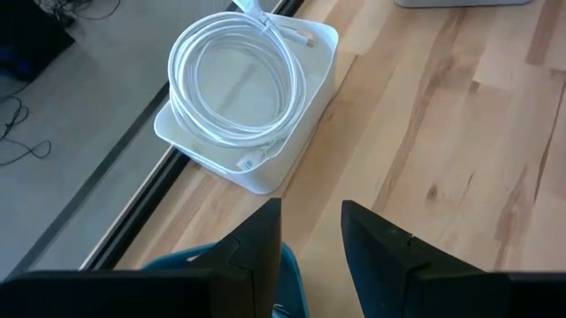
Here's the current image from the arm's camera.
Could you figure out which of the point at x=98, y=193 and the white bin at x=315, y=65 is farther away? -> the point at x=98, y=193
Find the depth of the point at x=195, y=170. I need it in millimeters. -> about 374 millimeters
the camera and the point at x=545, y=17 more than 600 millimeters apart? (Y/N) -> N
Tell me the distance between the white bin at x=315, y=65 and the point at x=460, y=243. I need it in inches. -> about 9.4 inches
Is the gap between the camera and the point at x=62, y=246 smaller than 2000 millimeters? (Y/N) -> Y
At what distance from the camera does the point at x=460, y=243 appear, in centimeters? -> about 27.0 centimeters
